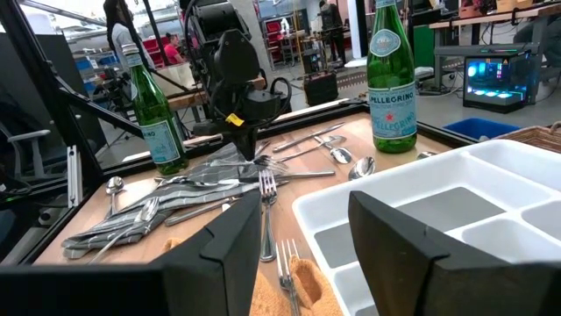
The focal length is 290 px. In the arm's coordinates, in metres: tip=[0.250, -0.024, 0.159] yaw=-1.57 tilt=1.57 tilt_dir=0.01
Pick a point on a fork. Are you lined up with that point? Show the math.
Fork: at (267, 185)
Going straight down, the gripper lands: below the picture
Offset right in the picture ≈ -0.064 m
Offset up in the picture ≈ 0.340 m
Picture right, in the arm's axes = (cos(yaw), sin(yaw)) = (cos(-1.57), sin(-1.57)) = (0.001, -1.000)
Picture up, in the arm's axes = (-sin(yaw), cos(yaw)) = (1.000, 0.001)
Move = offset right × picture right + offset up × picture up = -0.064 × (0.001, -1.000) + 0.340 × (1.000, 0.001) = (0.340, 0.064) m
Goal = tip + move = (0.250, -0.024) + (0.340, 0.064) = (0.590, 0.040) m
Length of the move = √(0.340² + 0.064²) = 0.346 m
Lined up (within 0.02 m)? 0.346 ≥ 0.02, so no
